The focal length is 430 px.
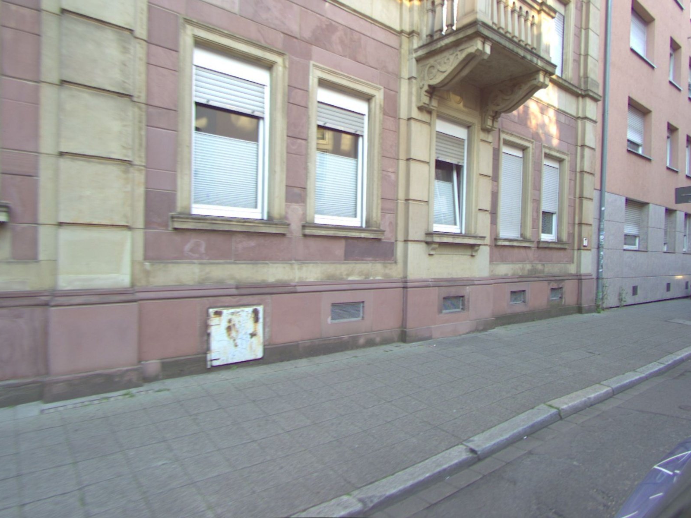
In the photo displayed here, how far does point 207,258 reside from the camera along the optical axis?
469 centimetres

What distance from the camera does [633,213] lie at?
13.2 metres

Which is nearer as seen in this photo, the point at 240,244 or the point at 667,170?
the point at 240,244

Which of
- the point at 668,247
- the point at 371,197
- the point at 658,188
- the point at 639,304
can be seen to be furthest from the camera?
the point at 668,247

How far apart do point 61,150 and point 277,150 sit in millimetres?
2305

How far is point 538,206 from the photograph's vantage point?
934 cm

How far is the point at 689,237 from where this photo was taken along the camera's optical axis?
17.0 m

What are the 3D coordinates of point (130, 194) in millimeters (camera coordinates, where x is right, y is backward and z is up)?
(-2083, -4039, 605)

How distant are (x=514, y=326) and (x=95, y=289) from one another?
22.8 ft

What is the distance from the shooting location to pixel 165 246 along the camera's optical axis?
14.4 ft

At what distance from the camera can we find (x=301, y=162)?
18.0ft

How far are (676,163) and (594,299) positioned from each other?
325 inches

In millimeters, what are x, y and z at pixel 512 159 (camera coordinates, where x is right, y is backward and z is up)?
(3434, -8998, 1965)

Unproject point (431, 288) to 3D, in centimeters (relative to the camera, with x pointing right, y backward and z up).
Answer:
(135, -685, -45)

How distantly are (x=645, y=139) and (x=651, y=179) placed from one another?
1257 millimetres

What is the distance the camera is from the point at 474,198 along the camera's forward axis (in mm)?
7635

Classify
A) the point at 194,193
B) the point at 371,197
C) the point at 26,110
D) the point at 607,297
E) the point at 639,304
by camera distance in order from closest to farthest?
the point at 26,110
the point at 194,193
the point at 371,197
the point at 607,297
the point at 639,304

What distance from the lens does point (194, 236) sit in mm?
4606

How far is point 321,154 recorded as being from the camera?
19.7 feet

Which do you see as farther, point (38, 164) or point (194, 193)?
point (194, 193)

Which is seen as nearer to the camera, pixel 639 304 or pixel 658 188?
pixel 639 304

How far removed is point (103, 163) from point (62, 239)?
0.76 metres

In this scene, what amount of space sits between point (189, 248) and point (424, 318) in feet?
12.4
